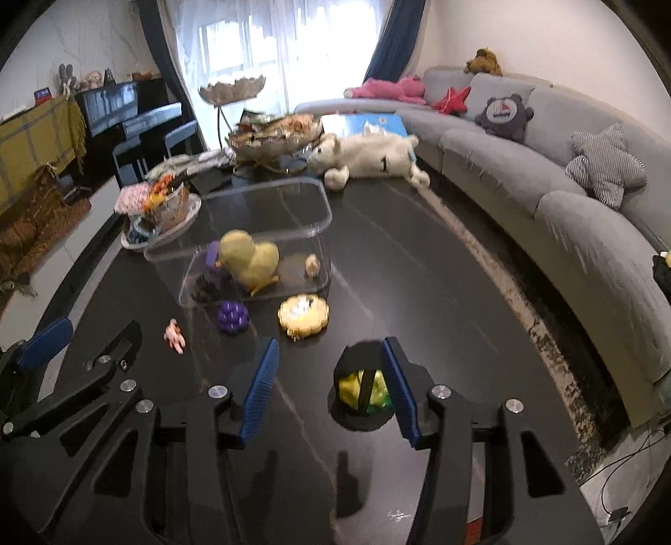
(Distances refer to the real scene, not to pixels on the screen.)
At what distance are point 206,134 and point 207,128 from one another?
7.3 centimetres

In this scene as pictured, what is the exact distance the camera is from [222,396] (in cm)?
7.0

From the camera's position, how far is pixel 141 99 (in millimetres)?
1694

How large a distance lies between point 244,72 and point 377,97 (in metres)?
1.426

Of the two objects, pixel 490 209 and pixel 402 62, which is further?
pixel 402 62

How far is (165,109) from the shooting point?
1.546m

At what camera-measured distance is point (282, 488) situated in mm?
158

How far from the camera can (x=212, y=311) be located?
310mm

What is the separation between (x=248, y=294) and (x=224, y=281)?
36mm

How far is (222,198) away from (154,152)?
6.808ft

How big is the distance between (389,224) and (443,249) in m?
0.104

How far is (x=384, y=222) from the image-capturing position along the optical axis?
17.31 inches

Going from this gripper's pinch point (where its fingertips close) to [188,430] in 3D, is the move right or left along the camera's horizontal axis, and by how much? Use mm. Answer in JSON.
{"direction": "left", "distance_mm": 40}

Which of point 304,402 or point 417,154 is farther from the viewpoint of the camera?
point 417,154

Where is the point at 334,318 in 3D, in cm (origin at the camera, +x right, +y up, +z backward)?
(0.8, -5.2, -29.5)

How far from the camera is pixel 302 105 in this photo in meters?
1.942

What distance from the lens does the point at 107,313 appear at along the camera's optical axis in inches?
12.20

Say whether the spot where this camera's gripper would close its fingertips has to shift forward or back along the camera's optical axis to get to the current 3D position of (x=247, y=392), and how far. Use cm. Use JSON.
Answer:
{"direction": "back", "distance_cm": 5.3}

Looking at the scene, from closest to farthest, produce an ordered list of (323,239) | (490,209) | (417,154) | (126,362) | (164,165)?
(126,362)
(323,239)
(164,165)
(490,209)
(417,154)

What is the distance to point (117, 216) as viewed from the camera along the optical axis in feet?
4.179

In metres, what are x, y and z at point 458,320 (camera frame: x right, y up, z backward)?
(0.156, -0.056, -0.278)

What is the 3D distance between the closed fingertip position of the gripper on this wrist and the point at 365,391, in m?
0.069

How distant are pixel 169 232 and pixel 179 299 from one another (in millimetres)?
100

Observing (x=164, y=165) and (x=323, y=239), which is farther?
(x=164, y=165)

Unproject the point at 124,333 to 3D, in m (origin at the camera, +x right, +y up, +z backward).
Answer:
(-0.111, -0.033, -0.105)

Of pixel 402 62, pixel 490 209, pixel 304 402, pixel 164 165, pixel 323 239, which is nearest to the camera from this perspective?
pixel 304 402

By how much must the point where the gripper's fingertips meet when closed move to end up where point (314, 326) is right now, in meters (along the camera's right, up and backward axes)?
(-0.015, -0.020, -0.140)
